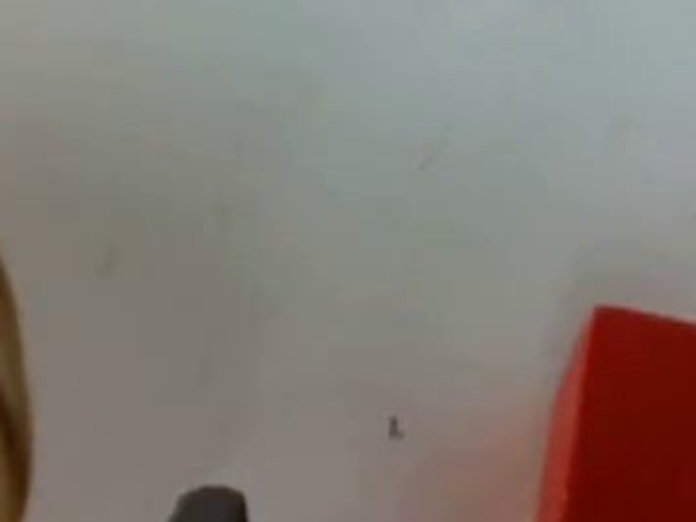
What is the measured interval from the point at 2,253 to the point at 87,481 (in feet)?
0.158

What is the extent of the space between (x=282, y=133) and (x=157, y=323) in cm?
4.5

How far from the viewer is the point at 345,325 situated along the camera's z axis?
21.6 centimetres

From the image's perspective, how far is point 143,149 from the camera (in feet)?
0.759

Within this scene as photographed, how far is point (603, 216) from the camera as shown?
0.222m

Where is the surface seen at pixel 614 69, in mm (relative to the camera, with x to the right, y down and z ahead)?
(51, -37, 233)

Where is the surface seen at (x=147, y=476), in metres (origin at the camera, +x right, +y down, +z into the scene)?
(-0.035, 0.038, 0.207)

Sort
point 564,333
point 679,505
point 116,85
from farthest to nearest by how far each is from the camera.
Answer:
point 116,85 → point 564,333 → point 679,505

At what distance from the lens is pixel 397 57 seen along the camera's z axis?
0.236 m

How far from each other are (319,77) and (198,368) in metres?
0.064

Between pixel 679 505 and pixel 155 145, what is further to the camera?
pixel 155 145

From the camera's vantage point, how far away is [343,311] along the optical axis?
0.217 m

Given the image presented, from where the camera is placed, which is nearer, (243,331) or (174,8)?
(243,331)

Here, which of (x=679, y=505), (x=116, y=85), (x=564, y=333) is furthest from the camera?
(x=116, y=85)

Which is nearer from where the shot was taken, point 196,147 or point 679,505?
point 679,505

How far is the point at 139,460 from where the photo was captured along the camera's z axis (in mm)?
208

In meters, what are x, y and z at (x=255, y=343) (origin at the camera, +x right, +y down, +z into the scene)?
(-0.017, 0.015, 0.215)

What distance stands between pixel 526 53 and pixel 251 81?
5.4cm

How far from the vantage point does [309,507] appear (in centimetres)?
20.4

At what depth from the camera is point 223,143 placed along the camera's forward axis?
231 mm

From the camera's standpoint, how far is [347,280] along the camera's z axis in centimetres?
21.9

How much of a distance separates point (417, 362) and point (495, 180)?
1.52 inches
